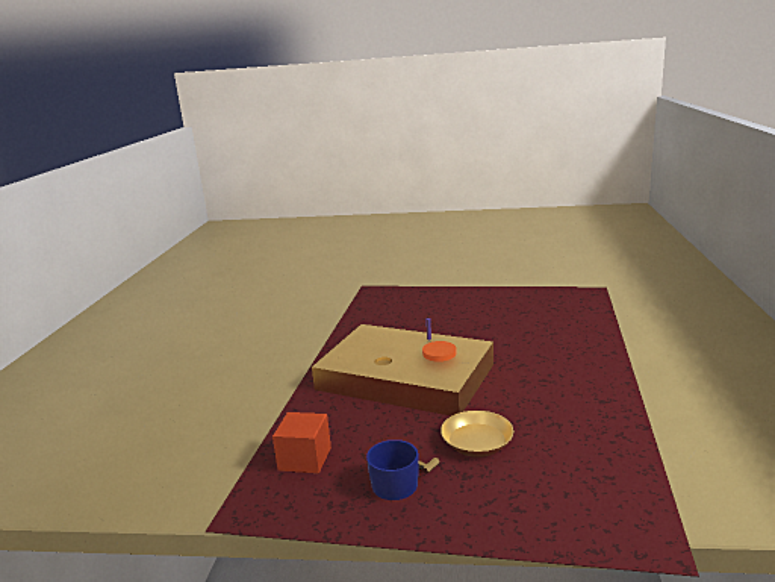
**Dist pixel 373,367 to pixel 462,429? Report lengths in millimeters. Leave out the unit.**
142

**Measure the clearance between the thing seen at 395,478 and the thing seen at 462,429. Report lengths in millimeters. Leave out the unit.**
47

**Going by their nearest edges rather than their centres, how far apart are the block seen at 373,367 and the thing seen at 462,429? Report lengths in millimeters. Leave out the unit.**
12

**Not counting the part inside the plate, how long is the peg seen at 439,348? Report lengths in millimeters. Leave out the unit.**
7

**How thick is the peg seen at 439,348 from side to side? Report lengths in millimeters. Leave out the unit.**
42

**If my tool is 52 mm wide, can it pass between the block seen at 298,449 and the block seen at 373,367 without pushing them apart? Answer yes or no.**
Yes

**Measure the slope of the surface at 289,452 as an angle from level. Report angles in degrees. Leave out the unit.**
90

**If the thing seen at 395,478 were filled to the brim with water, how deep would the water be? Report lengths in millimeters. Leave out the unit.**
28

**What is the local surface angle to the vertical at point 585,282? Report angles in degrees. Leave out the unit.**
89

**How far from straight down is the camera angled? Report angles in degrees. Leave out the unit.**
69

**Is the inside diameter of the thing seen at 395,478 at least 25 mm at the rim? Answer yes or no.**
Yes

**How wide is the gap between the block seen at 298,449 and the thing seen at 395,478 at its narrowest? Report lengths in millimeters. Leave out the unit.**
55

